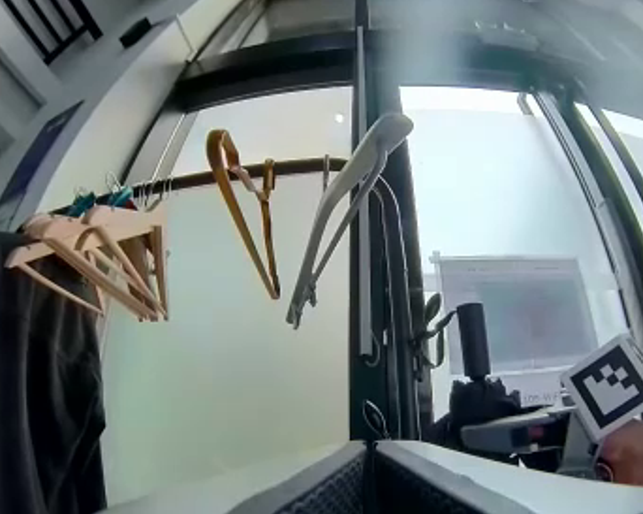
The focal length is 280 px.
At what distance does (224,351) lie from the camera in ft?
2.30

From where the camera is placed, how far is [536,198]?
73.2 centimetres

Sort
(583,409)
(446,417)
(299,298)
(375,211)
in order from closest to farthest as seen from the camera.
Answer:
(583,409) → (446,417) → (299,298) → (375,211)

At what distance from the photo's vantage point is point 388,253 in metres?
0.38

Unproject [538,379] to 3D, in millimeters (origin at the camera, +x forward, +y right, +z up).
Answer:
(497, 499, -272)

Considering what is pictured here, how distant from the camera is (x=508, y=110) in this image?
3.107 feet

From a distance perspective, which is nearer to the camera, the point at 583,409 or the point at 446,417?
the point at 583,409

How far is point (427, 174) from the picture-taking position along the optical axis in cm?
84.3

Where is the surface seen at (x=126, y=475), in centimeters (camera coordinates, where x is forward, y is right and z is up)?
(59.1, -57.8, -58.0)

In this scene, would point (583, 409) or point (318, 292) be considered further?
point (318, 292)

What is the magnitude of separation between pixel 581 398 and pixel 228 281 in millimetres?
800

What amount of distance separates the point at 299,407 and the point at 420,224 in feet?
1.87

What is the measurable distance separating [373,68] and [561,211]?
941mm

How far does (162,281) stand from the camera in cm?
56.7

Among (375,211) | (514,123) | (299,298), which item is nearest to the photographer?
(299,298)

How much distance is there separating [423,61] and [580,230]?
97.7 centimetres

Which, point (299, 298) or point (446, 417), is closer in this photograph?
point (446, 417)

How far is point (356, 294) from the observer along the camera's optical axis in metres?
0.61

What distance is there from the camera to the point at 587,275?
1.919 ft

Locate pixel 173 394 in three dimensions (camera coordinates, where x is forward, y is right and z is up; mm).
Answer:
(675, -407, -352)

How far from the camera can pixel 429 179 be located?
830 millimetres

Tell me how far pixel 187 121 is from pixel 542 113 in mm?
1625

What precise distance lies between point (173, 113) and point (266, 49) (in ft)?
1.74
